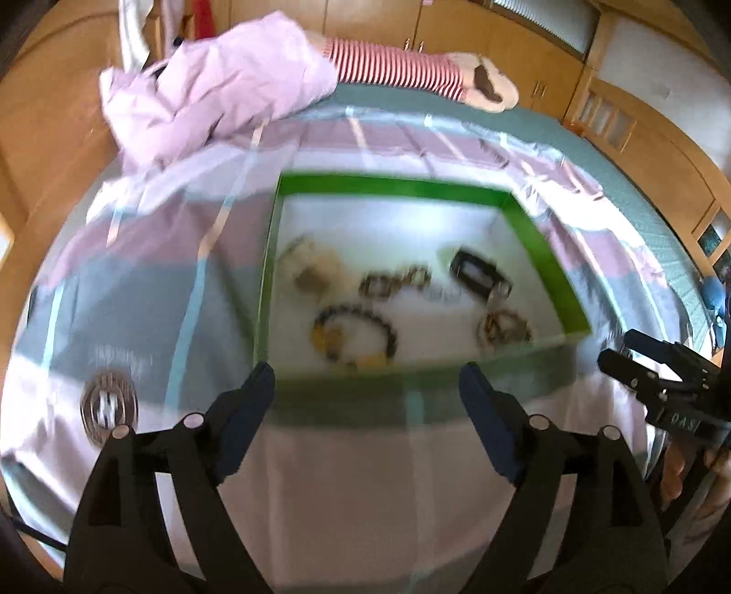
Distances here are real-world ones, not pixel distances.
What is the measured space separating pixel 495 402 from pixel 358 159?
435 millimetres

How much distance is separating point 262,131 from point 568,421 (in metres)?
0.623

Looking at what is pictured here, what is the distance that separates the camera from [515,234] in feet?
0.997

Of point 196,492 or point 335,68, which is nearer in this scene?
point 196,492

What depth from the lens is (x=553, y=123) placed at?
42.14 inches

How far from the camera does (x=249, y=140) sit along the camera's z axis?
41.3 cm

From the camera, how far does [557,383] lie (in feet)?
0.771

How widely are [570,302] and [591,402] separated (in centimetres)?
12.8

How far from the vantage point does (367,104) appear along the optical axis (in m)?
0.630

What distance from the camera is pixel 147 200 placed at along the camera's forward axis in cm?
28.7

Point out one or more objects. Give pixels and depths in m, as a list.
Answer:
- striped bedspread (366, 480): 0.174 m
- green box (393, 187): 0.289 m

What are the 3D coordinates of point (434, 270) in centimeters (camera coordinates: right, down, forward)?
(7.5, -2.3, 30.1)

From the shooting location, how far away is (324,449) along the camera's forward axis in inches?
7.27

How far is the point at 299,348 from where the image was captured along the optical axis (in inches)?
8.96

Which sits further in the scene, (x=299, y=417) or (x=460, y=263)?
(x=460, y=263)

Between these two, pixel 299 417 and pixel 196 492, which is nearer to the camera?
pixel 196 492

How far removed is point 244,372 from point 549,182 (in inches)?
26.78

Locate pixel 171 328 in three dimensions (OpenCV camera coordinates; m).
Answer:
(-0.184, 0.035, 0.219)
